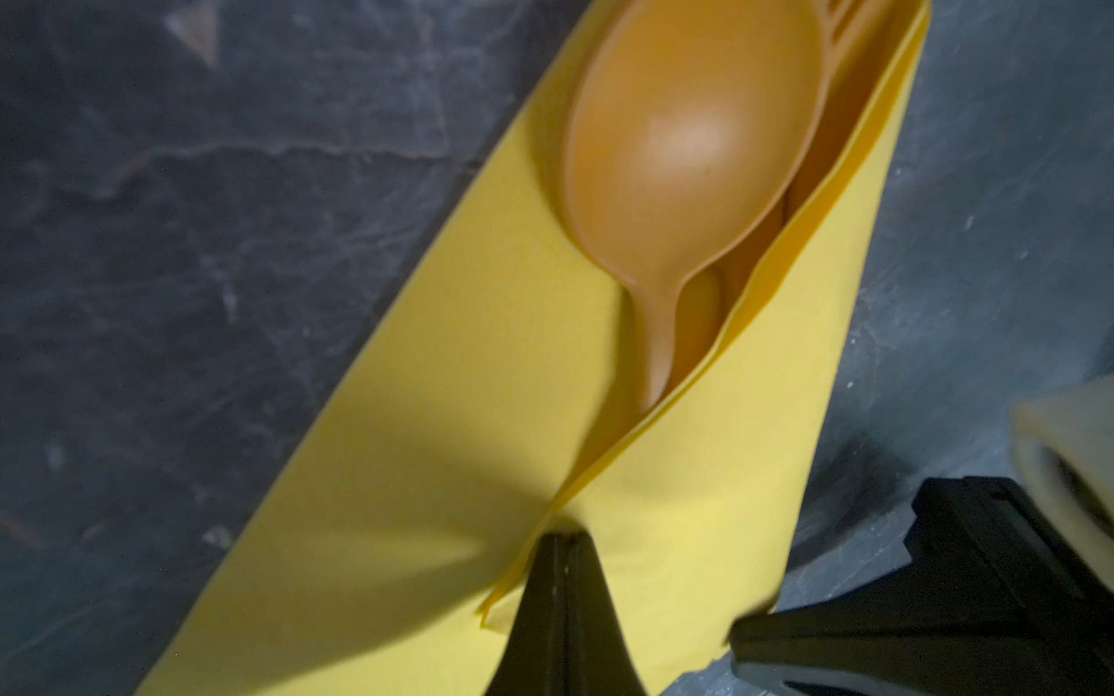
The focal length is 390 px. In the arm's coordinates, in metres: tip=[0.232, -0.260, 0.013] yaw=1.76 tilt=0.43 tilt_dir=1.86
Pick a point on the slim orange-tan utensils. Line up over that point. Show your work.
Slim orange-tan utensils: pixel (694, 180)
Spot straight below the gripper: (553, 546)
Error right in the image ≈ 0.021 m
Error up in the image ≈ 0.081 m
Image right, in the arm's axes = (cos(yaw), sin(yaw)) = (cos(1.76), sin(1.76)) = (-0.188, 0.982)
Image up, in the arm's axes = (-sin(yaw), cos(yaw)) = (-0.982, -0.188)
Move = error right × image right + error up × image up = 0.021 × (-0.188, 0.982) + 0.081 × (-0.982, -0.188) = (-0.083, 0.005) m
Target = tip + move = (0.232, -0.260) + (-0.083, 0.005) = (0.149, -0.255) m
Length of the move = √((-0.083)² + 0.005²) = 0.083 m
Lined up already (within 0.02 m)? 0.083 ≥ 0.02, so no
